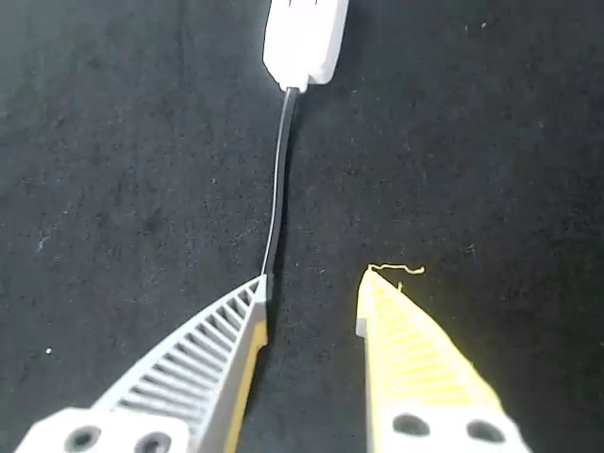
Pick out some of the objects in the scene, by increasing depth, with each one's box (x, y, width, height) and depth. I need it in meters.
white plastic connector: [263, 0, 85, 92], 0.179 m
black cable: [260, 88, 39, 188], 0.186 m

